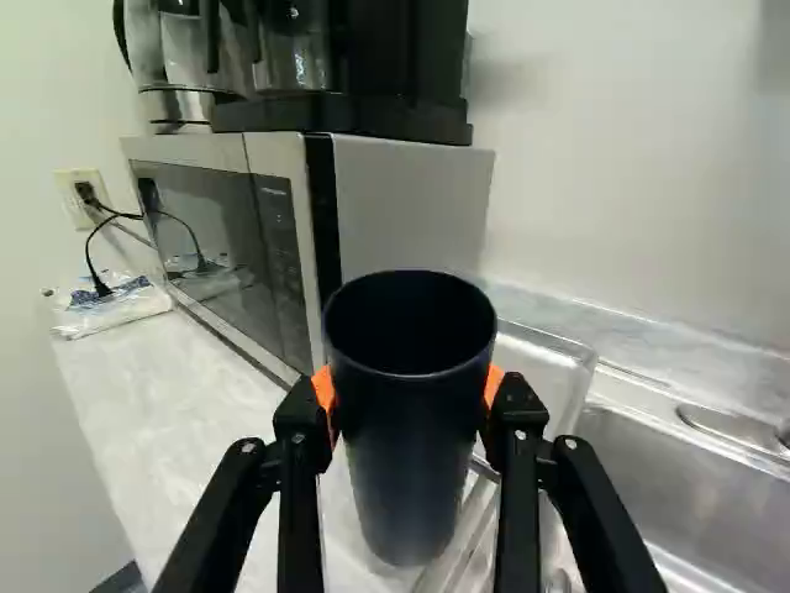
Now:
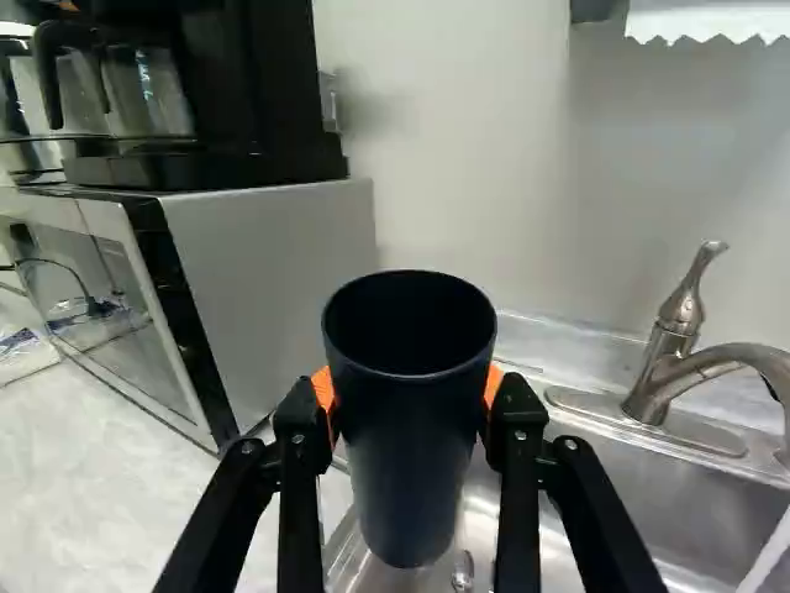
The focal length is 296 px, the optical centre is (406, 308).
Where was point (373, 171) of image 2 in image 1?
[494, 144]
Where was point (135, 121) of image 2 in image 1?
[279, 74]
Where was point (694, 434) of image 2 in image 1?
out of view
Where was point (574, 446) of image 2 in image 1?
on the gripper
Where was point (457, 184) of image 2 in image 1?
[591, 161]
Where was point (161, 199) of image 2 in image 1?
[331, 135]
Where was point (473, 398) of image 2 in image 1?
on the gripper
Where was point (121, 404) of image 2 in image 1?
[230, 355]
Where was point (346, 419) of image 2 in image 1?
on the gripper
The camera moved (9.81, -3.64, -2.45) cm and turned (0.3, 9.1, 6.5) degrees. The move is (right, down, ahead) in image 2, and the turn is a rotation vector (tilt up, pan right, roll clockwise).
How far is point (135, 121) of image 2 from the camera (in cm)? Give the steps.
Match in image 1: (279, 74)
Lens distortion: too large to triangulate
Estimated depth: about 37.3 cm
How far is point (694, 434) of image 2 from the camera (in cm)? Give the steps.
Match in image 1: out of view, so can't triangulate
Estimated depth: about 41.4 cm
